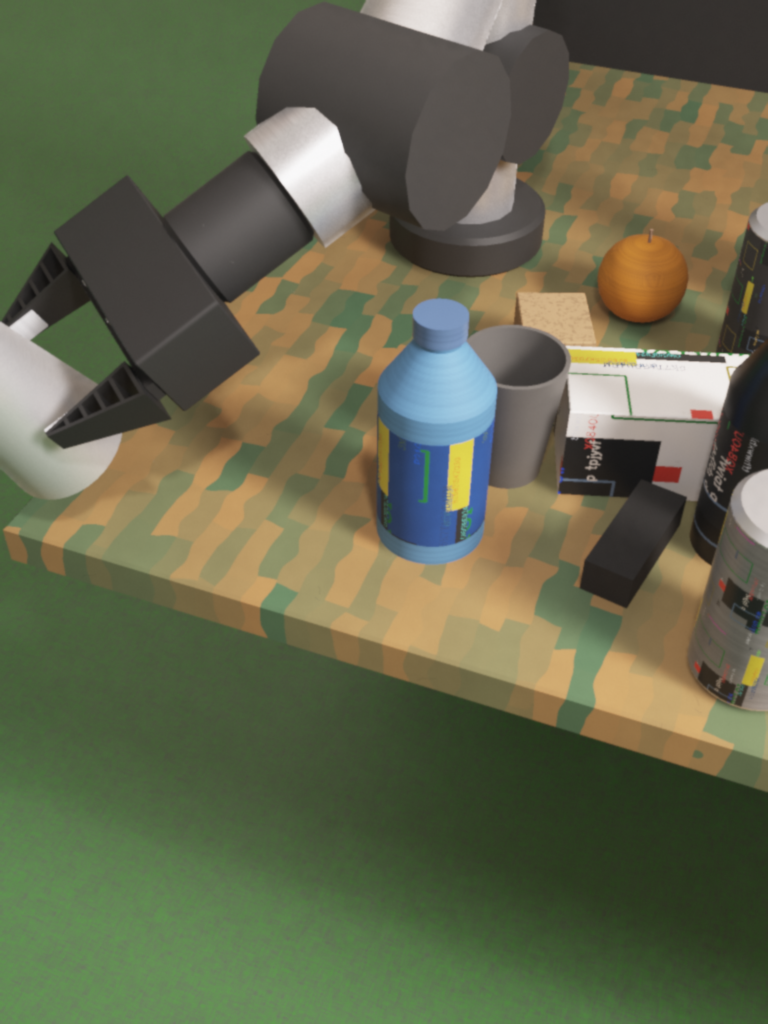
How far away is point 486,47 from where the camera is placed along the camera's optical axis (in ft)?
2.745

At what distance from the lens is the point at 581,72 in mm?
1237

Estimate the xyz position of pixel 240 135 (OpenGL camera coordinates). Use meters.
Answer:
(-0.352, 0.924, -2.871)

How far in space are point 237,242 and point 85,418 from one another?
0.411ft

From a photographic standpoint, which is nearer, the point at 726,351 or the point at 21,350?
the point at 21,350

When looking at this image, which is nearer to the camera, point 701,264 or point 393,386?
point 393,386

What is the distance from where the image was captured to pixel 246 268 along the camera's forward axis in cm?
64.3

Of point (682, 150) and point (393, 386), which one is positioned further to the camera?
point (682, 150)

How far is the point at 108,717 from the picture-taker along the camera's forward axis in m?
1.588

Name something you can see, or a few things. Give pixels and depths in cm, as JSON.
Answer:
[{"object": "block", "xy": [632, 543], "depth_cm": 68.6}, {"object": "cup", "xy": [525, 405], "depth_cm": 69.9}]

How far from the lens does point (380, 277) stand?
93.9cm

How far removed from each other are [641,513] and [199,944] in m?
0.898

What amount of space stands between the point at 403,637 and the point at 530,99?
0.437 meters

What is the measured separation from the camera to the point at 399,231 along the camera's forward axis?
94.6 cm

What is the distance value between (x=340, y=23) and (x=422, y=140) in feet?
0.289

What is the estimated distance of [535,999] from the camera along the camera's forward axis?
51.62 inches

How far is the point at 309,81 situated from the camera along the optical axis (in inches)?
24.52

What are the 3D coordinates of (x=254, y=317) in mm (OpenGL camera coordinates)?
(-99, 149, -896)
